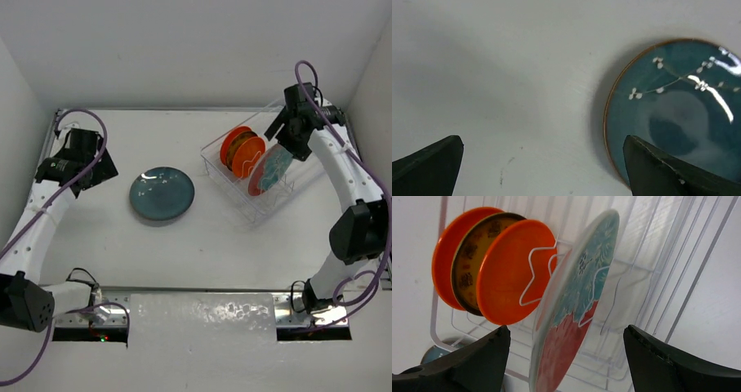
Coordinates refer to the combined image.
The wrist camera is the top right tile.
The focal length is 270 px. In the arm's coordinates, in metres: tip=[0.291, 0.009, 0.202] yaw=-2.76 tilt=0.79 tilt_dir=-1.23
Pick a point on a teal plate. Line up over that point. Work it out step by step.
Teal plate: pixel (681, 111)
Where the gripper would land: (541, 109)
Offset right in the picture ≈ 0.177 m
Offset up in the picture ≈ -0.002 m
Picture right, in the arm's axes = (cos(yaw), sin(yaw)) = (cos(-2.76), sin(-2.76)) = (-0.928, -0.372)
Picture up, in the arm's axes = (-sin(yaw), cos(yaw)) = (0.372, -0.928)
Move = offset right × picture right + offset up × picture up = 0.177 × (-0.928, -0.372) + (-0.002) × (0.372, -0.928) = (-0.165, -0.064) m
Goal = tip + move = (0.291, 0.009) + (-0.165, -0.064) = (0.126, -0.055) m
Length of the move = √((-0.165)² + (-0.064)²) = 0.177 m
Lined up before the move (within 0.02 m)? 0.177 ≥ 0.02, so no
